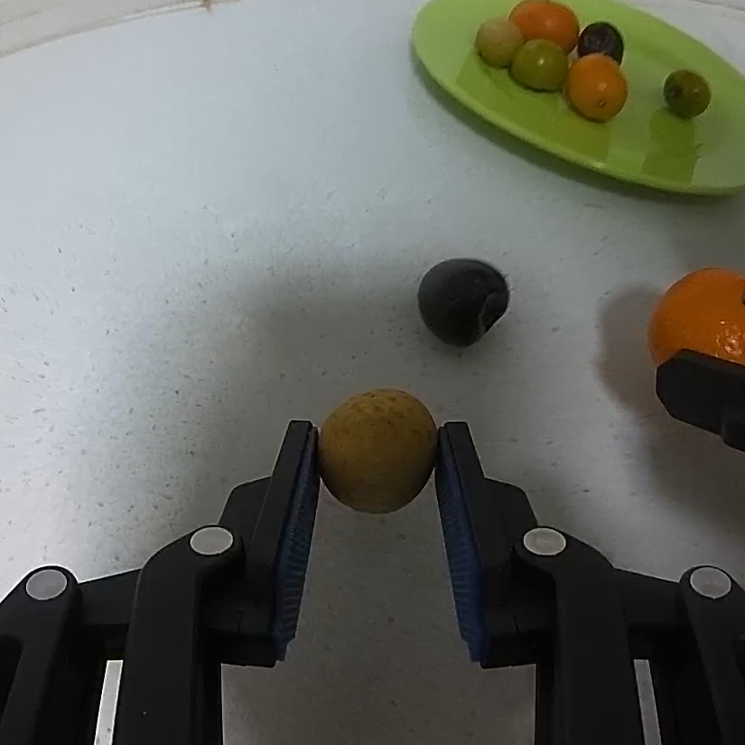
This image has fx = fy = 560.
Carrying the green plate at [726, 150] to the tan fruit at [375, 443] means a horizontal move to the left in the frame.
the green plate at [726, 150] is the destination; in depth from the camera, the tan fruit at [375, 443] goes farther
In image terms, the vertical direction the green plate at [726, 150] must move to reach the tan fruit at [375, 443] is down.
